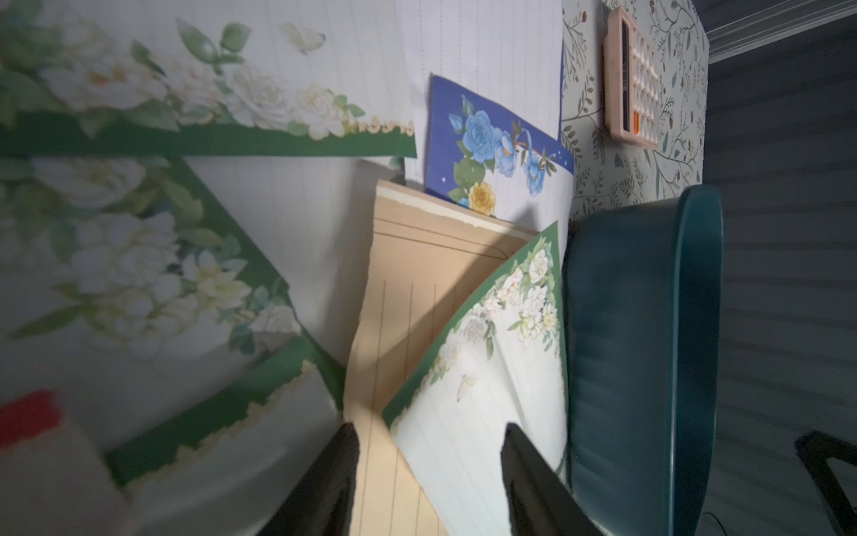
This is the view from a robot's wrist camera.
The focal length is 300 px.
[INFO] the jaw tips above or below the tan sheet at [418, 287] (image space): below
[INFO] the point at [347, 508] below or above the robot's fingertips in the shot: below
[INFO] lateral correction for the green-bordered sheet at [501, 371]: right
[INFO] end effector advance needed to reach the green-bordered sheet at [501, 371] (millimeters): 46
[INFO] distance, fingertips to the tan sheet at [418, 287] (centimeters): 4.8
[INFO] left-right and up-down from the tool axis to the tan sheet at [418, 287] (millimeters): left 4, then up 29
